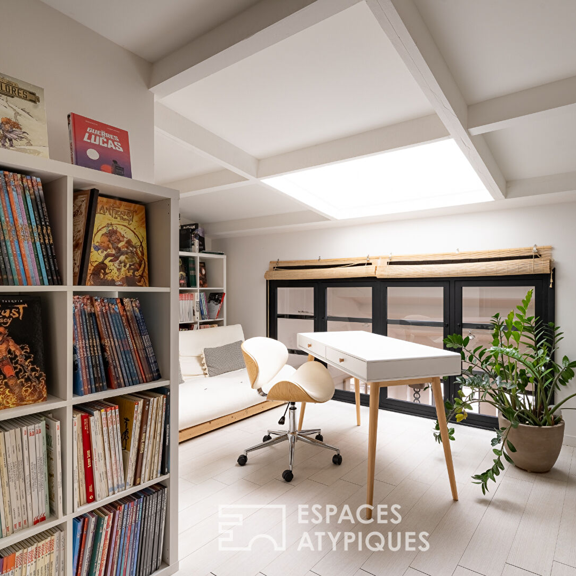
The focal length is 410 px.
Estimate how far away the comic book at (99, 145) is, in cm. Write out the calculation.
Opposite edges: (69, 113), (130, 177)
Physical span ≈ 32.4 cm
Apparent span = √((130 - 69)² + (177 - 113)²) = 88 px
Distance = focal length × physical span / apparent span = 410 × 32.4 / 88 = 151.0 cm
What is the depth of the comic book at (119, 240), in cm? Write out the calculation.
Opposite edges: (115, 198), (115, 285)
Physical span ≈ 32.9 cm
Apparent span = 285 - 198 = 87 px
Distance = focal length × physical span / apparent span = 410 × 32.9 / 87 = 155.0 cm
